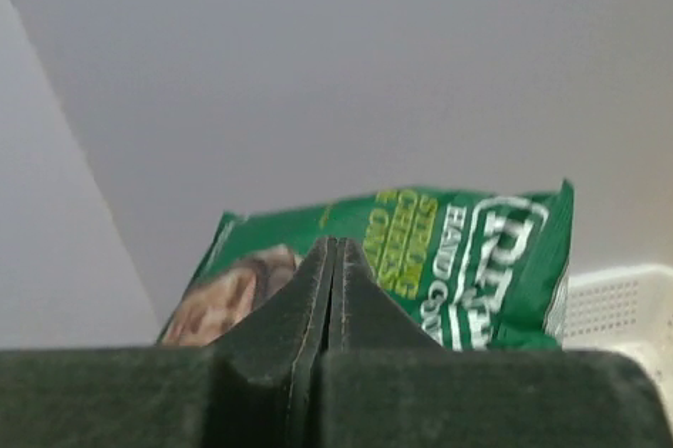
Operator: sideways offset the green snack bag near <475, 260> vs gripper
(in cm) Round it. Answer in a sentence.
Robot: To be in line with the green snack bag near <475, 260>, the fingertips should slide 7 centimetres right.
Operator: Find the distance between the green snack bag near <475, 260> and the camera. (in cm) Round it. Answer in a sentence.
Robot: The green snack bag near <475, 260> is at a depth of 31 centimetres.
